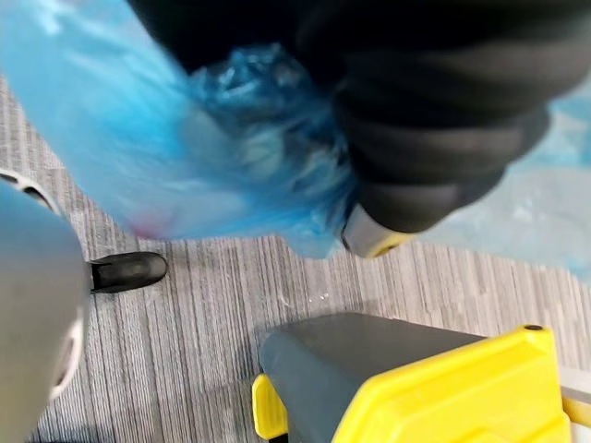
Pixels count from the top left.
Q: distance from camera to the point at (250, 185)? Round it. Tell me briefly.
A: About 9 cm.
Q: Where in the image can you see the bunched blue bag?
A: (186, 157)
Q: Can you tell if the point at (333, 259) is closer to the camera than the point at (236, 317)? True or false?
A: false
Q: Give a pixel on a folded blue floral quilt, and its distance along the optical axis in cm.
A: I can't answer that: there isn't a folded blue floral quilt in the photo.
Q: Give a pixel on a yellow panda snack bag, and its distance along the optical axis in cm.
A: This image doesn't seem to have a yellow panda snack bag in it.
